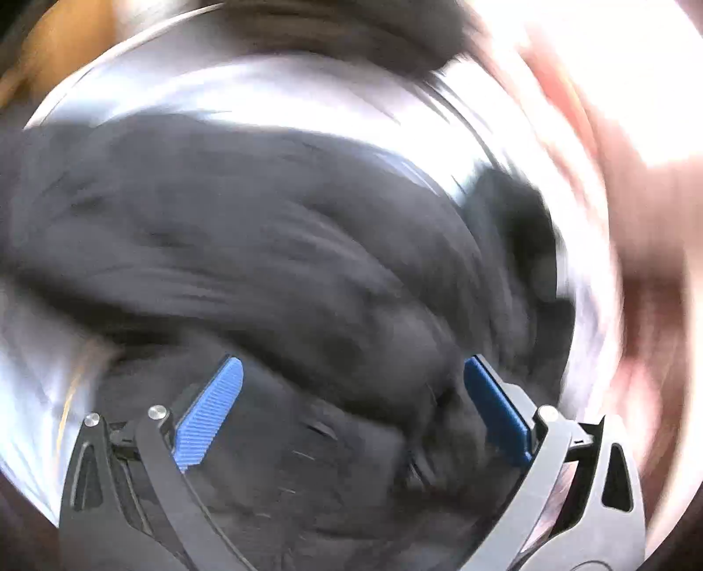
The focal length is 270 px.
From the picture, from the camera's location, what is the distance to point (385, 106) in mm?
333

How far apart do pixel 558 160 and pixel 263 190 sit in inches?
41.26

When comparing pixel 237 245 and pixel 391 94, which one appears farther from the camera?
pixel 391 94

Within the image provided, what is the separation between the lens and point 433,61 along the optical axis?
335 mm

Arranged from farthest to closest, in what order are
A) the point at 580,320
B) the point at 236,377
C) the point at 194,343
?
the point at 580,320 > the point at 194,343 > the point at 236,377

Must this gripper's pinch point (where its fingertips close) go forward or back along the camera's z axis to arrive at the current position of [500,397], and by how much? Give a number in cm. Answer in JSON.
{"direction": "back", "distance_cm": 4.8}

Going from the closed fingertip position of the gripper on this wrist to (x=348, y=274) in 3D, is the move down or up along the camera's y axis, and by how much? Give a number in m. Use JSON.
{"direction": "up", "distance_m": 0.039}

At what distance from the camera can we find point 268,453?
0.16 m

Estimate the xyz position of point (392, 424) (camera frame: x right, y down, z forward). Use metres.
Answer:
(0.039, 0.139, 0.231)

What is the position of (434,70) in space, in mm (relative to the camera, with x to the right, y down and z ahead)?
(148, -376, 361)

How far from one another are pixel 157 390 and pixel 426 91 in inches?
22.03

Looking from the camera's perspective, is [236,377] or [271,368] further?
[271,368]

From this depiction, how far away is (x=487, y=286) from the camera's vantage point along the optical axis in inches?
13.27

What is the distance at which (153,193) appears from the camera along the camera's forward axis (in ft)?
0.47

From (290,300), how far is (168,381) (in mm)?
103

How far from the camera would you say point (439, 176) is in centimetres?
35.2

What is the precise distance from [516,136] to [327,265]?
2.385ft

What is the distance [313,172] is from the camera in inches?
8.58

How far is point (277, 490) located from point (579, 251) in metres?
1.02

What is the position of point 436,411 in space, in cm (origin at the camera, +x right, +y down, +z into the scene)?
(9.4, 14.6, 26.6)

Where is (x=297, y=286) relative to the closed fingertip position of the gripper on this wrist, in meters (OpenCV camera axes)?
(-0.038, -0.030, 0.059)

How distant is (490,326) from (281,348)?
0.29 meters

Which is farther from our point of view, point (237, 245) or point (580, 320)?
point (580, 320)

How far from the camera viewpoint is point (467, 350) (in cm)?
30.2

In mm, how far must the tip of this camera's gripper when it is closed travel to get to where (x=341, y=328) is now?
76

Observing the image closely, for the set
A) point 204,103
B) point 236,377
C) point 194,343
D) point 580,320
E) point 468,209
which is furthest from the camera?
point 580,320

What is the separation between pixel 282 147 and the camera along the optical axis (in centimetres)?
21.0
